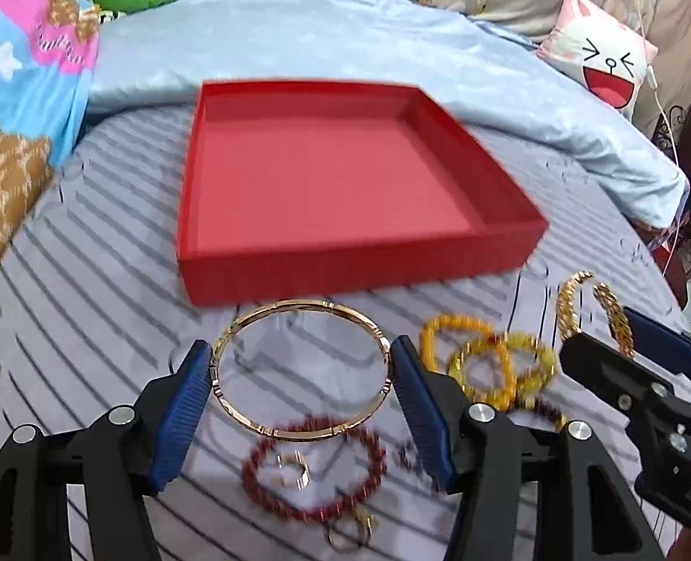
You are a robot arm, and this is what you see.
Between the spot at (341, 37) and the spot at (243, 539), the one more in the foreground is the spot at (243, 539).
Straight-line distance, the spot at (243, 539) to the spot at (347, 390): 9.4 centimetres.
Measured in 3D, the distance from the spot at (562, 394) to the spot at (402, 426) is 11.8 centimetres.
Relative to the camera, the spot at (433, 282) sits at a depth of 24.1 centimetres.
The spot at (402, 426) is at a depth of 17.7 centimetres.
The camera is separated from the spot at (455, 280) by 24.6 centimetres.
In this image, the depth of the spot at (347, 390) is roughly 18.5 centimetres.
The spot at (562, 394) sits 20.0 centimetres from the camera.
